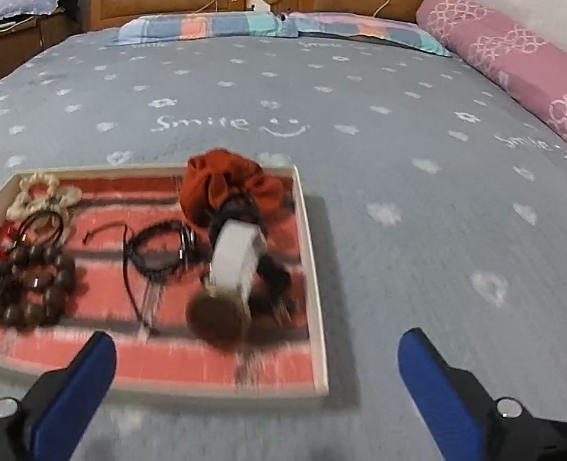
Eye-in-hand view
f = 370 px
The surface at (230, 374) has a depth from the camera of 8.8 in.
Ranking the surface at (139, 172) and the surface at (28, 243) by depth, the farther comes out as the surface at (139, 172).
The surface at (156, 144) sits 18.7 in from the camera.
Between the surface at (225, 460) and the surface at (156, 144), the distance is 16.3 in.
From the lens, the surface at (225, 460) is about 7.1 in away.
